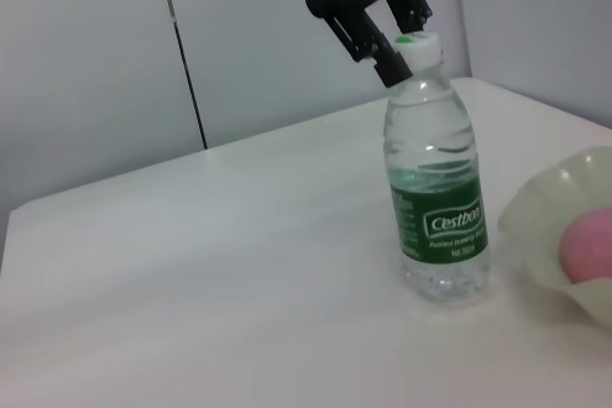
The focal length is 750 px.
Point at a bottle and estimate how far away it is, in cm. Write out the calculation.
Location: (437, 184)
Edges: (409, 34), (455, 295)
Apparent span = sqrt((455 - 409)^2 + (295 - 34)^2) = 265 px
Physical span: about 18.2 cm
Distance from the camera = focal length * physical span / apparent span = 750 * 18.2 / 265 = 51.5 cm
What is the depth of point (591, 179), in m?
0.543
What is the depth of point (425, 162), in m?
0.480
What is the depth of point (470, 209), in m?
0.487
